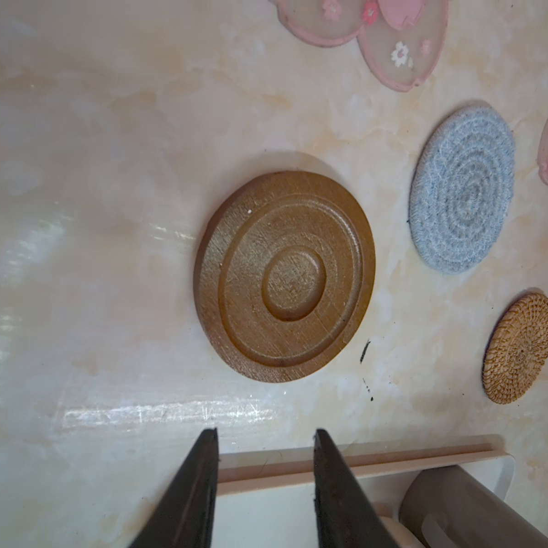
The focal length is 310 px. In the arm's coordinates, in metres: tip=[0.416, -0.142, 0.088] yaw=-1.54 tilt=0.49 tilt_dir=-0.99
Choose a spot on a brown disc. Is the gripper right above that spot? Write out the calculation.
Brown disc: pixel (285, 263)
Going straight down, the gripper lands at: (201, 341)
Error right in the image ≈ 0.045 m
Error up in the image ≈ 0.038 m
Image right, in the arm's axes = (cos(yaw), sin(yaw)) = (cos(-1.54), sin(-1.54)) = (0.031, -1.000)
Image up, in the arm's axes = (-sin(yaw), cos(yaw)) = (1.000, 0.031)
Move = error right × image right + error up × image up = 0.045 × (0.031, -1.000) + 0.038 × (1.000, 0.031) = (0.039, -0.044) m
New position = tip + move = (0.416, -0.142) + (0.039, -0.044) = (0.455, -0.186) m
Distance to move = √(0.039² + (-0.044)²) = 0.059 m
Lined up (within 0.02 m)? 0.059 ≥ 0.02, so no
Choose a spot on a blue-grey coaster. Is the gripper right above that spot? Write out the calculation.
Blue-grey coaster: pixel (464, 176)
Going straight down, the gripper lands at: (201, 341)
Error right in the image ≈ 0.185 m
Error up in the image ≈ 0.083 m
Image right, in the arm's axes = (cos(yaw), sin(yaw)) = (cos(-1.54), sin(-1.54)) = (0.031, -1.000)
Image up, in the arm's axes = (-sin(yaw), cos(yaw)) = (1.000, 0.031)
Move = error right × image right + error up × image up = 0.185 × (0.031, -1.000) + 0.083 × (1.000, 0.031) = (0.089, -0.182) m
New position = tip + move = (0.416, -0.142) + (0.089, -0.182) = (0.505, -0.324) m
Distance to move = √(0.089² + (-0.182)²) = 0.203 m
Lined up (within 0.02 m)? 0.203 ≥ 0.02, so no
